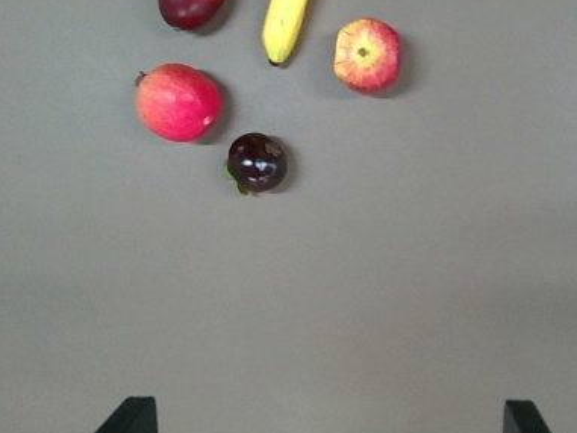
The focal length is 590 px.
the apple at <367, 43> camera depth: 21.4 inches
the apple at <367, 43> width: 2.4 inches
